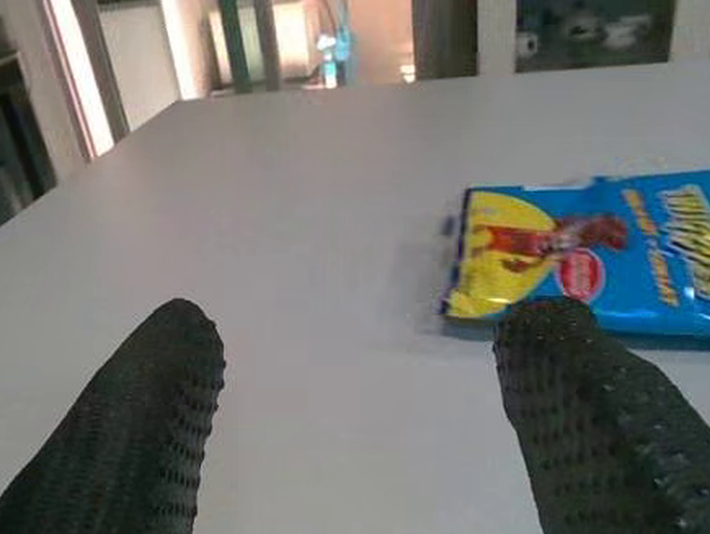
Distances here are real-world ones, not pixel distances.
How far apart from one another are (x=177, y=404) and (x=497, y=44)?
43.31 inches

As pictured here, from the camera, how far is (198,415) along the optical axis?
8.7 cm

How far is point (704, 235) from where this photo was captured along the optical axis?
0.938 ft

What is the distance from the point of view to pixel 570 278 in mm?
280

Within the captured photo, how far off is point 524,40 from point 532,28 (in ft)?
0.068

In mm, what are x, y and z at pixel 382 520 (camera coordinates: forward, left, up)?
(214, -9, -83)

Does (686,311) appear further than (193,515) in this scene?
Yes

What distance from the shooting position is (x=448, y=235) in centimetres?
38.3

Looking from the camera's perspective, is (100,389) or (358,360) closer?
(100,389)

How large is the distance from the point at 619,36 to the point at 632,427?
3.808 ft

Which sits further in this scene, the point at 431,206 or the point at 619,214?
the point at 431,206

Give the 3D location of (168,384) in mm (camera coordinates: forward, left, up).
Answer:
(76, 22, -14)

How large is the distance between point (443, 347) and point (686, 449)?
229 mm

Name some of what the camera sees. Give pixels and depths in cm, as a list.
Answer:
- blue packet (622, 262): 28.1 cm

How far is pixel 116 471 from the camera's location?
0.205ft

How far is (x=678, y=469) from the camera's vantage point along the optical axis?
64mm

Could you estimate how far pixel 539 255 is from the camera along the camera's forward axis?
0.978ft

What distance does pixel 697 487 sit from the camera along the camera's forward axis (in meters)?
0.062
